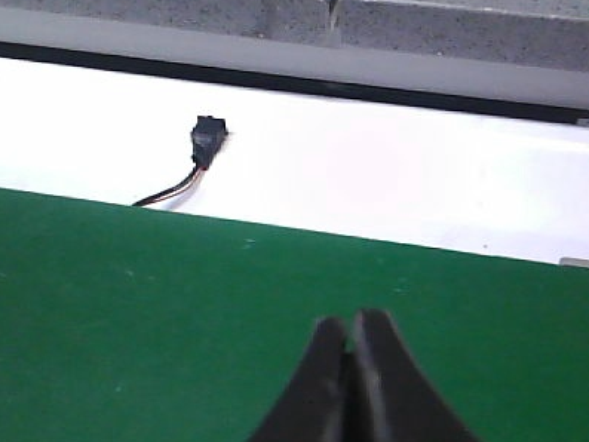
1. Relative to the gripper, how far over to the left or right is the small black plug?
Roughly 10.0 centimeters to the left for the small black plug.
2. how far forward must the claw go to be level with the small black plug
Estimated 38.7 centimeters.
